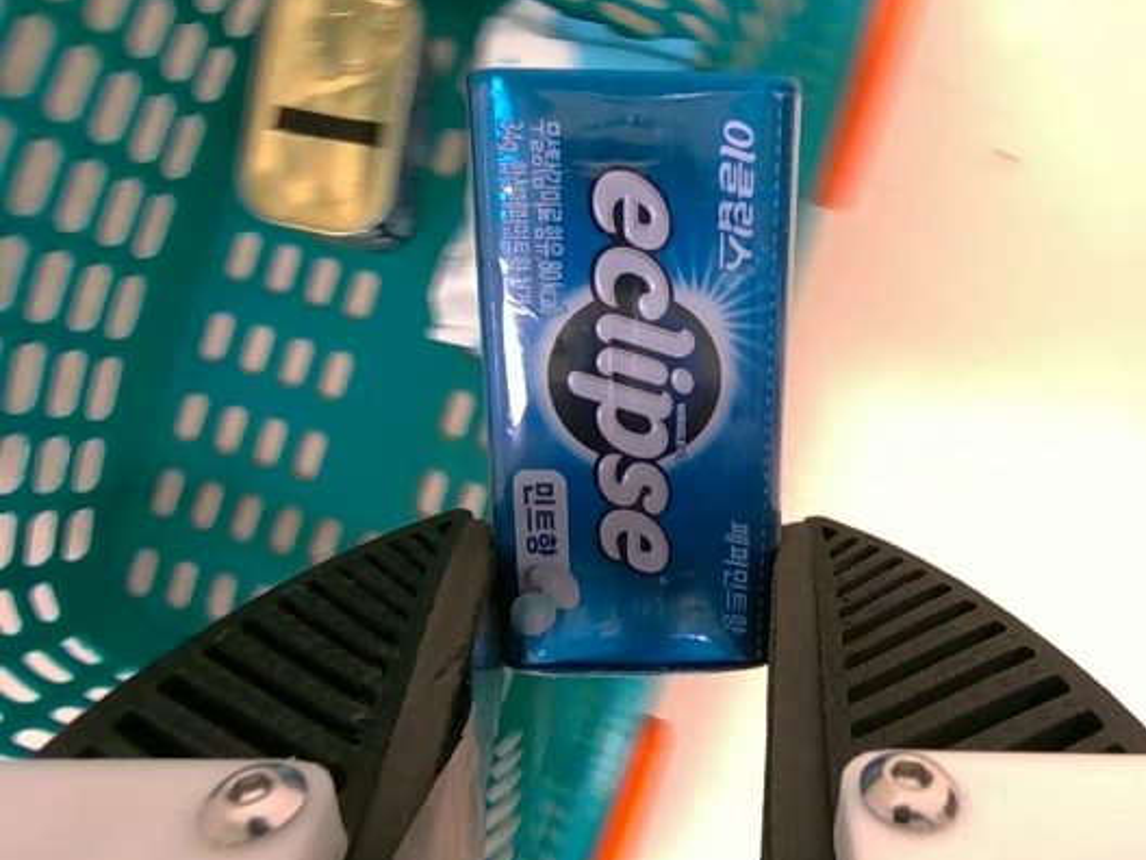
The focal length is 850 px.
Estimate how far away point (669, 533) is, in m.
0.114
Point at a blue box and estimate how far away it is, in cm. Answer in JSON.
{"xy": [637, 355], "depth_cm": 10.8}
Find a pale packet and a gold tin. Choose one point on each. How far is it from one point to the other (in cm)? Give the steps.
Pale packet: pixel (571, 40), depth ~ 33.4 cm
Gold tin: pixel (330, 105), depth ~ 32.4 cm
Offset in the image plane ~ 9.6 cm
Depth offset = 33.4 - 32.4 = 1.0 cm
Total distance = sqrt(offset in the image plane**2 + depth offset**2) = sqrt(9.6**2 + 1.0**2) = 9.7 cm
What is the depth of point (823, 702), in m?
0.086
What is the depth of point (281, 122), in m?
0.323
